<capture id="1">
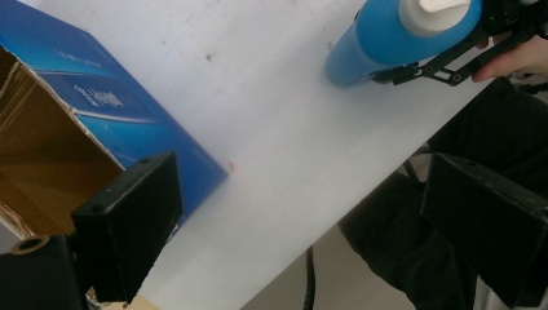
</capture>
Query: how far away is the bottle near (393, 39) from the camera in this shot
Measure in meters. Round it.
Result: 0.17 m
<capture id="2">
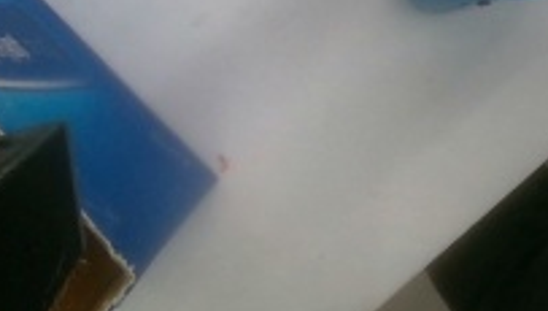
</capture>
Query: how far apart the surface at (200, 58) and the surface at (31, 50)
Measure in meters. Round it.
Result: 0.11 m
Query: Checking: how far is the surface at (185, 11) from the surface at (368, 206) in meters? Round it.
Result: 0.18 m
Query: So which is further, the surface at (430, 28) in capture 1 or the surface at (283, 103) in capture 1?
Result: The surface at (283, 103) in capture 1
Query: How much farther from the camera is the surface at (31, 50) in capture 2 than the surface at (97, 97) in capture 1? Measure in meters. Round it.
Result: 0.08 m
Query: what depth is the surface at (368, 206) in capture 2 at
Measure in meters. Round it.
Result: 0.39 m
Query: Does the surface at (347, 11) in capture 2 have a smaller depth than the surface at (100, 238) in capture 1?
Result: No
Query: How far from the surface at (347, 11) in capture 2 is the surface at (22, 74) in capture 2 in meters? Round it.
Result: 0.19 m
